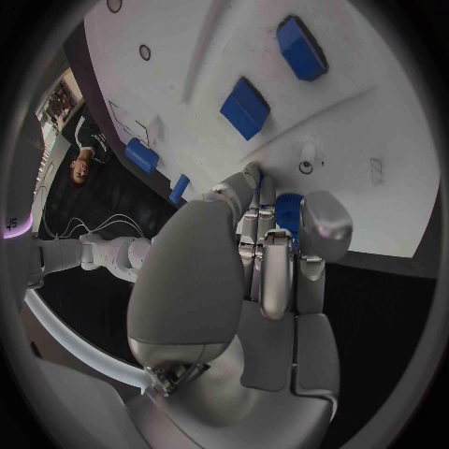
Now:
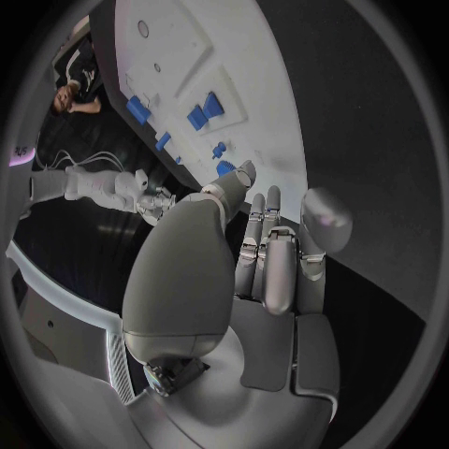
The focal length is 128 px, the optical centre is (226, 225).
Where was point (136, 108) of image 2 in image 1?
[136, 153]
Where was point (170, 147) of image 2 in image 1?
[191, 194]
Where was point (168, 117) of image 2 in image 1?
[181, 149]
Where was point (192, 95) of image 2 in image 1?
[223, 61]
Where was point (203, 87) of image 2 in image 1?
[256, 18]
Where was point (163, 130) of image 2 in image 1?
[177, 173]
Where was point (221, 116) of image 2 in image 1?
[309, 85]
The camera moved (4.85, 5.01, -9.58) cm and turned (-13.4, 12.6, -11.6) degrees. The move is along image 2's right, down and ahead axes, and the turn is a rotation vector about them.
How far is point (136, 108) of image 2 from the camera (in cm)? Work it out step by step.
Match in image 1: (136, 153)
Lens distortion: too large to triangulate
Depth by eye ≈ 20.9 cm
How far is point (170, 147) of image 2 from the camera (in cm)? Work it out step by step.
Match in image 1: (191, 194)
Lens distortion: too large to triangulate
Depth by eye ≈ 31.8 cm
